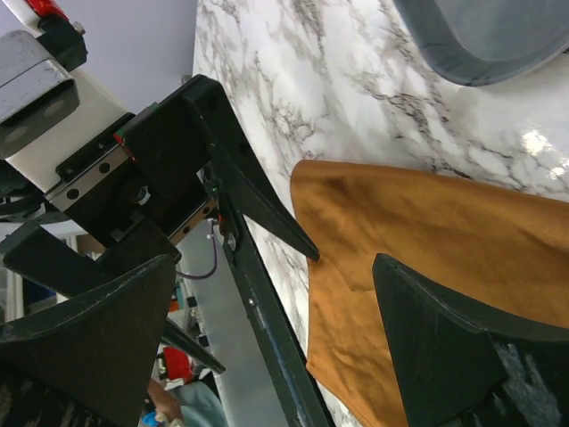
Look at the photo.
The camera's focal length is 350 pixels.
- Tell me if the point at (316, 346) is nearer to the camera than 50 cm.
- yes
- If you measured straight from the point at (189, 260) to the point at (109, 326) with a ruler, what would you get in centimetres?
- 90.4 cm
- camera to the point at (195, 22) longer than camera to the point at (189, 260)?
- no
